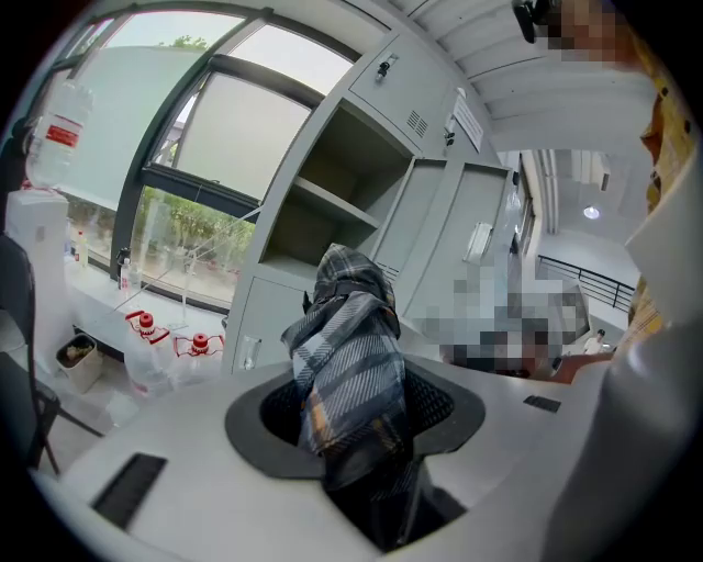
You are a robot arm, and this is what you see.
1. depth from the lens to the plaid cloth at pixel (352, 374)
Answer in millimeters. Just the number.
72
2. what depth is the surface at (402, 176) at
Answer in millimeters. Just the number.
436
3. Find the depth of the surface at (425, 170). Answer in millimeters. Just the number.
376
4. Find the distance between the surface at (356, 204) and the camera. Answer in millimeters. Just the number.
651
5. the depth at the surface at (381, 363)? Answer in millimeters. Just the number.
78
